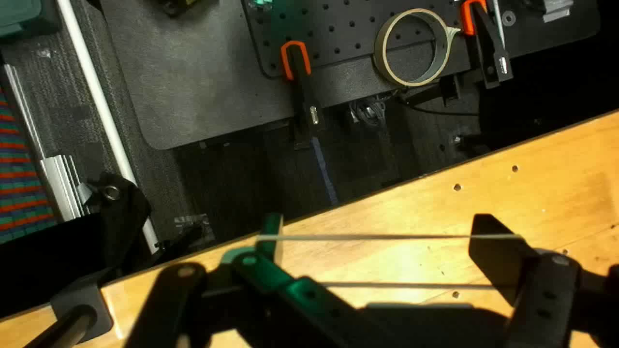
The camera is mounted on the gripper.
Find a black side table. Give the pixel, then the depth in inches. 193,87, 15.8 inches
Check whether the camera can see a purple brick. no
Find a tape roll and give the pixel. 382,48
